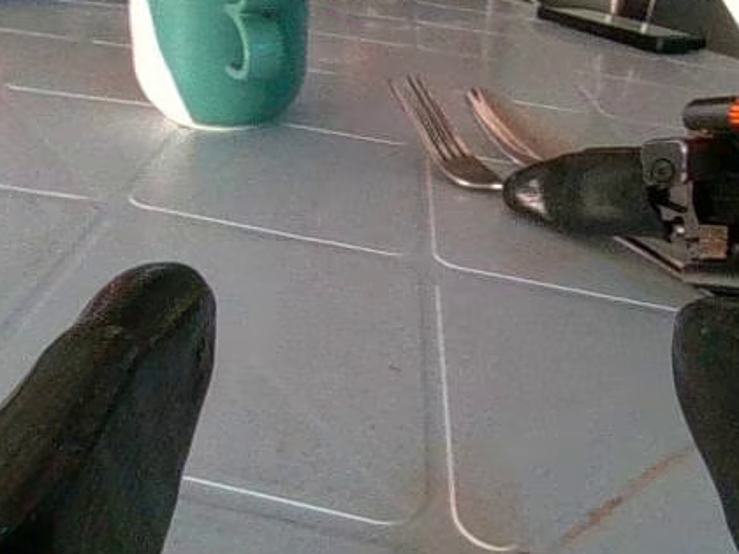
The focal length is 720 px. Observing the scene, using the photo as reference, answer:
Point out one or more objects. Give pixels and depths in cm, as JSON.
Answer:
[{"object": "mug", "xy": [217, 6], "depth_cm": 27.5}]

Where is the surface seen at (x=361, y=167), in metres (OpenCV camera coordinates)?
(-0.003, -0.045, 0.292)

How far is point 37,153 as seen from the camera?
0.919 feet

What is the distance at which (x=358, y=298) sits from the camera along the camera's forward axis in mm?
207

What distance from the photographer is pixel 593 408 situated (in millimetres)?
171

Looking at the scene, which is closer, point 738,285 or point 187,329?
point 187,329

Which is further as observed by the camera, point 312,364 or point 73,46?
point 73,46

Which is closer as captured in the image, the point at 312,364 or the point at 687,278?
the point at 312,364

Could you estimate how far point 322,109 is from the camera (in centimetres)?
35.4

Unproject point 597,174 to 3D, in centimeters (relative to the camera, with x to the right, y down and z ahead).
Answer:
(7.5, -3.4, 23.3)

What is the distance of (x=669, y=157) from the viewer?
0.210 metres

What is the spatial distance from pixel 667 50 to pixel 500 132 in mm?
368

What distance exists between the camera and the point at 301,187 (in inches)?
10.71

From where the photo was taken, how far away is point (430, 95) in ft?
1.265

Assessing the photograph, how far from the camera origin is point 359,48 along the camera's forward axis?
0.471 metres

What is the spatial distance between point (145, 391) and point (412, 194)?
20.7cm

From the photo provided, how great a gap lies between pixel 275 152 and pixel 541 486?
0.194 metres

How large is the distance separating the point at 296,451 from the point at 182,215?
0.385ft
